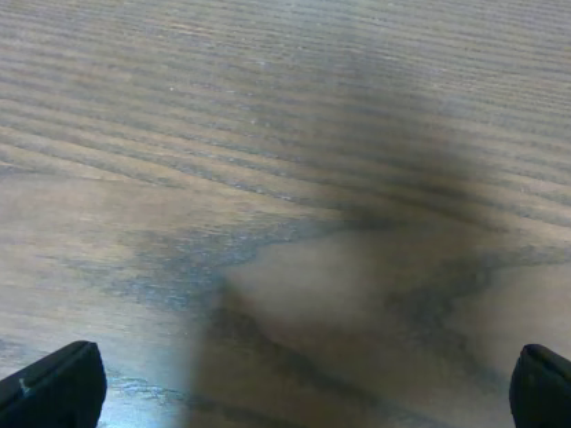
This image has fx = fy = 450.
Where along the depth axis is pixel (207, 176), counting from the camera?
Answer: Close to 7.2 inches.
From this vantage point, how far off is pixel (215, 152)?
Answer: Its depth is about 7.4 inches.
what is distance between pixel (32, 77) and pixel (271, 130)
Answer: ~4.3 inches
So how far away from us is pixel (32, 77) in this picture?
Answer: Somewhere near 7.8 inches.
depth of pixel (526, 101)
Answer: Roughly 7.7 inches.
